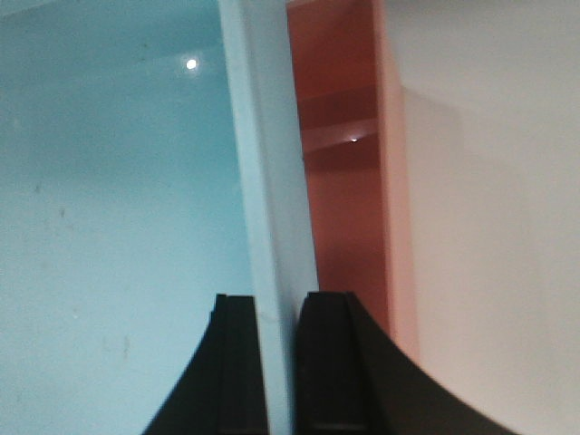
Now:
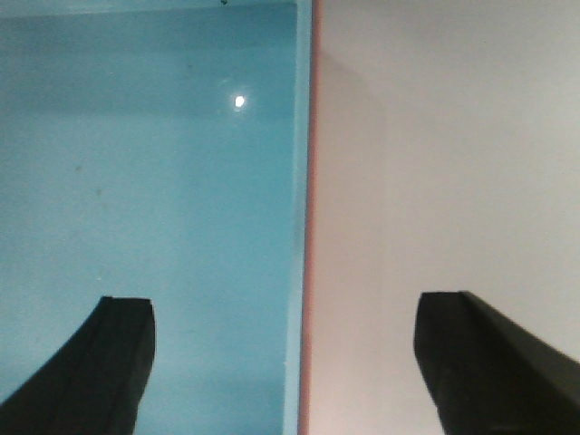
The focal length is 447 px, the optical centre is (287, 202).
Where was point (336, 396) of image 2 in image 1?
hidden
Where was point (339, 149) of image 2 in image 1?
[440, 173]
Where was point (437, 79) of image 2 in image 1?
[529, 87]
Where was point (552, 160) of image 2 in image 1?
out of view
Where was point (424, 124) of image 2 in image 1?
[524, 133]
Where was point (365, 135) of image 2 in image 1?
[464, 154]
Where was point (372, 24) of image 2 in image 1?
[453, 53]
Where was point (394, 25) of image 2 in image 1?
[475, 48]
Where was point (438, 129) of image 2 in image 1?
[540, 134]
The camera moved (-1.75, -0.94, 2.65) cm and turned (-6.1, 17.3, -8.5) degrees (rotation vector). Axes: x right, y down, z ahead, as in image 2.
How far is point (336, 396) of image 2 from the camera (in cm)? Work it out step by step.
In image 1: hidden, so can't triangulate
Depth ≈ 24.9 cm
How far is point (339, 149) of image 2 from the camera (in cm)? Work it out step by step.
In image 1: (440, 173)
Lens distortion: small
Without the rotation = (440, 173) rotated by (6.1, -17.3, 8.5) degrees = (306, 140)
Parallax in x = 306 − 339 = -33 px
Pixels from centre = 306 − 287 = 19 px
Depth = (focal length × move right − pixels from centre × move ahead) / parallax = (447 × (-1.75) − 19 × 2.65) / (-33) = (-782.25 − 50.35) / (-33) = -832.6 / (-33) = 25.2 cm
